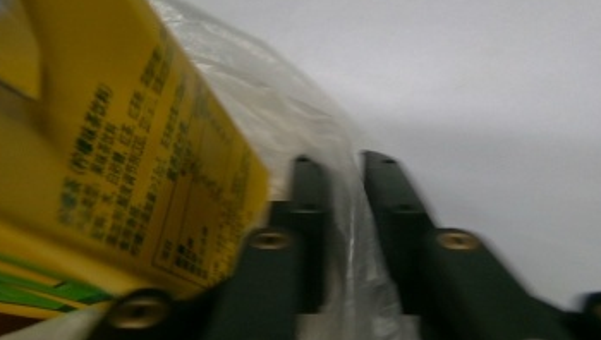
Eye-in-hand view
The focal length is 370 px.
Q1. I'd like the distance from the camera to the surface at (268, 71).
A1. 15.0 centimetres

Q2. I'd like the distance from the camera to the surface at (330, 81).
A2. 13.8 centimetres

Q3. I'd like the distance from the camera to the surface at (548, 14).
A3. 13.2 centimetres

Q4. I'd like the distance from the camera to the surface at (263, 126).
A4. 13.6 centimetres

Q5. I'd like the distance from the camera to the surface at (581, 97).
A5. 11.4 centimetres

